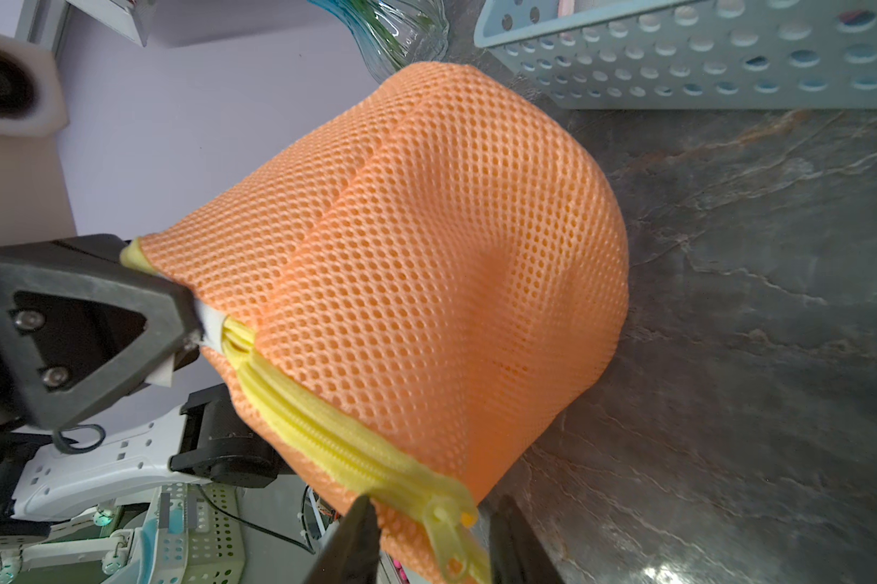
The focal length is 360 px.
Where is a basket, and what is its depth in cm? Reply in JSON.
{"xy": [199, 546], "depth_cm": 50.4}
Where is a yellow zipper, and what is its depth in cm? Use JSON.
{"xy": [357, 457], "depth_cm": 9.4}
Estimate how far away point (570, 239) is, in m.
0.13
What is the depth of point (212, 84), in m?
0.49
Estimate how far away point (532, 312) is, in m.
0.13
